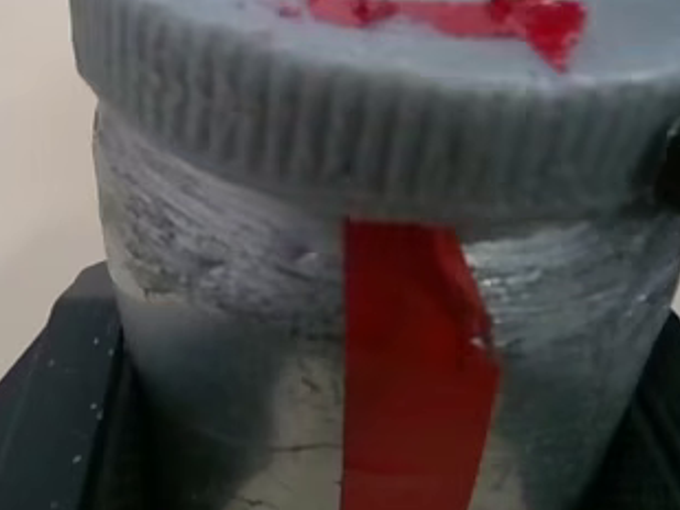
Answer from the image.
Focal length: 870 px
What's the distance to the spot at (577,473) from the camera position? 6.8 centimetres
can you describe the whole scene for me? a worn grey container with a ribbed lid fills most of the view, with a red strip running down its side and more red bits on top. dark, speckled gripper parts sit at the lower left and right edges. the background is a plain pale surface.
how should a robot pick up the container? grip both sides of the body, below the lid
Work out how far the spot at (577,473) is from the spot at (590,436). 0.4 centimetres
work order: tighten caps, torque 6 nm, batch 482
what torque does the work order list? 6 nm
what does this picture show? a close-up of a scuffed, silvery-grey container with a ridged grey lid and a red strip down its front, with dark gripper parts on either side.
Say the depth of the jar @ (344,436). 6.1 centimetres
